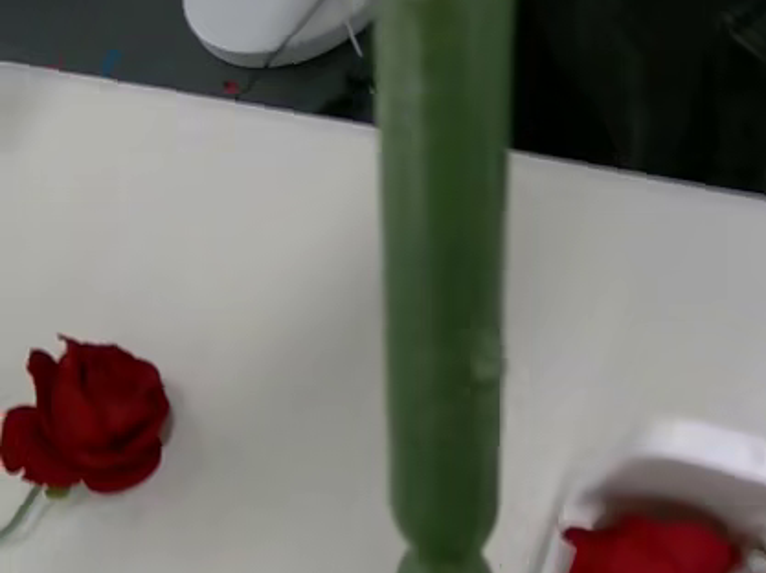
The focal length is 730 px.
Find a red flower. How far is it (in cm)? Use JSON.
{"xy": [100, 417], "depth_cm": 38.7}
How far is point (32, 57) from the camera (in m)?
1.83
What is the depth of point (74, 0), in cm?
187.7
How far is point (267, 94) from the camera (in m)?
1.59
